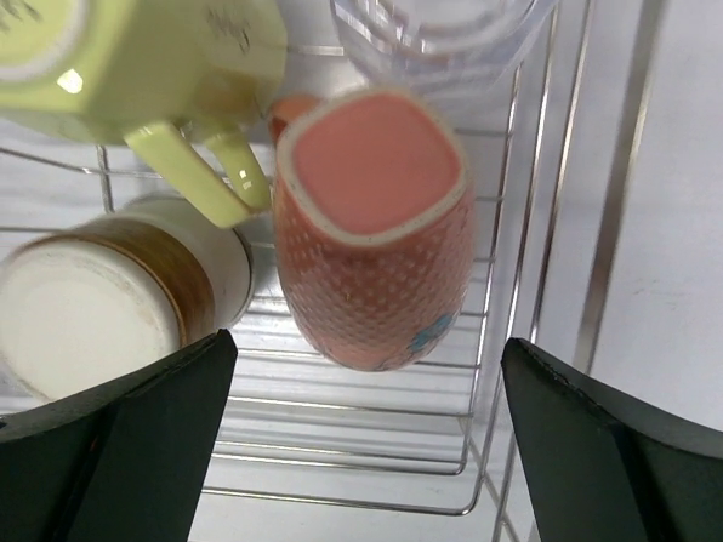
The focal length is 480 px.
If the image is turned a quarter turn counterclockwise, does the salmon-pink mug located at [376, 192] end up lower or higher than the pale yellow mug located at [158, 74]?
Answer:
Higher.
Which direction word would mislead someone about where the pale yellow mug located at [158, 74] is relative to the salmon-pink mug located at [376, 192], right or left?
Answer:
Right.
